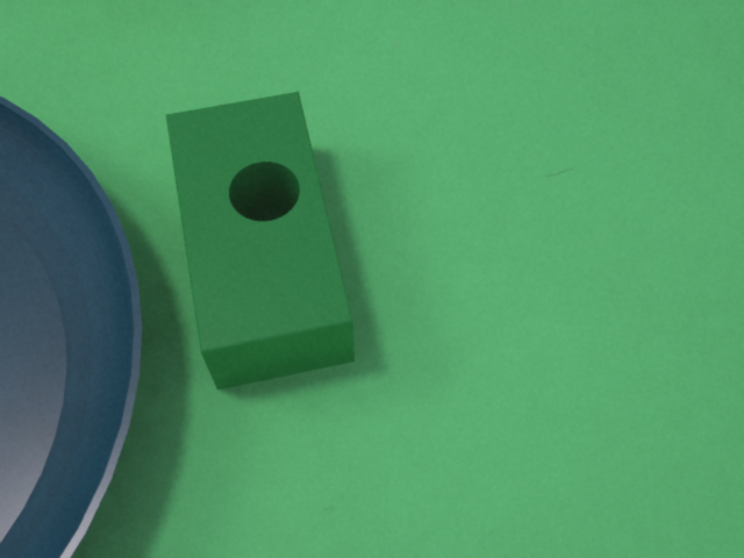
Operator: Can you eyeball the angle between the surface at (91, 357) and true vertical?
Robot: 59 deg
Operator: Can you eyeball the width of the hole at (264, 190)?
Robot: 2.3 cm
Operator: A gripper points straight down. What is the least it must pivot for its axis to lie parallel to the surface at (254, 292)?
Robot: 90 deg
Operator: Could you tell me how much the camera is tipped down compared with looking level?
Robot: 63 deg
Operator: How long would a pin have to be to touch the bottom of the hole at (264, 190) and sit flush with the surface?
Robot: 3.0 cm
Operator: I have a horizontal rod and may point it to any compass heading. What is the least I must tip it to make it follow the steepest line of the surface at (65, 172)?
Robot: 52 deg
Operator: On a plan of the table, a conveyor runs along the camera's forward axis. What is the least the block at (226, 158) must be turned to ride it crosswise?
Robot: 77 deg
